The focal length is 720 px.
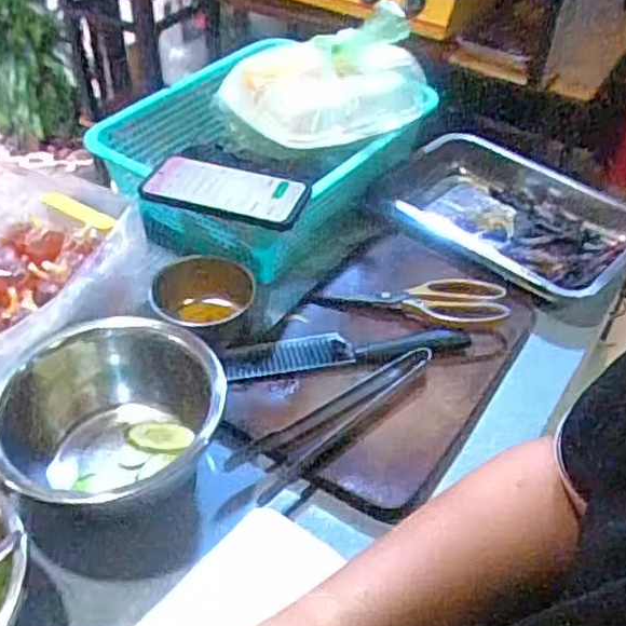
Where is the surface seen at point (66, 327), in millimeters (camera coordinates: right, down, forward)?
(-213, 13, 621)

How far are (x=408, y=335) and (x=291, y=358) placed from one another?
4.83 inches

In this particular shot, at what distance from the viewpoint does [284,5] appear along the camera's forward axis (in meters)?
1.802

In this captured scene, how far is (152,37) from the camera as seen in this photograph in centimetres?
193.4

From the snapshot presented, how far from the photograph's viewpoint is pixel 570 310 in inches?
31.40

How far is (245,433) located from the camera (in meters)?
0.649

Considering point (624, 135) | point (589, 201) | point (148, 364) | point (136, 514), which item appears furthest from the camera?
point (624, 135)

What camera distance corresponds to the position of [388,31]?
84.2cm

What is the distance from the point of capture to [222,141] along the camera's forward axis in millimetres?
918

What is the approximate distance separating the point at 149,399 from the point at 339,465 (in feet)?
0.635

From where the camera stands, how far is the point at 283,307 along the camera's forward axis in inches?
33.01

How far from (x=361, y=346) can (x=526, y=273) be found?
9.46 inches

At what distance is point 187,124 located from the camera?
2.987ft

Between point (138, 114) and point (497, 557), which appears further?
point (138, 114)

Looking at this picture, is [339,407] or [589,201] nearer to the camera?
[339,407]

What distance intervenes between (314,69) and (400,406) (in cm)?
41.0

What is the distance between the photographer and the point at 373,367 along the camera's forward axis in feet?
2.319

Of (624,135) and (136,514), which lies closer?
(136,514)

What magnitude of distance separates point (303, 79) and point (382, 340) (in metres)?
0.325

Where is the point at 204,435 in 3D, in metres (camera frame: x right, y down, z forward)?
(-0.093, 0.106, 0.616)

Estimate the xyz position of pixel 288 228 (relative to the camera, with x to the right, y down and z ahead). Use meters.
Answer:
(-0.026, -0.091, 0.775)

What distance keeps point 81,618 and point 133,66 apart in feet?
6.195

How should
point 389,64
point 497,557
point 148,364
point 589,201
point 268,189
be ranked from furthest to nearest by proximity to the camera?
point 589,201 > point 389,64 > point 268,189 > point 148,364 > point 497,557
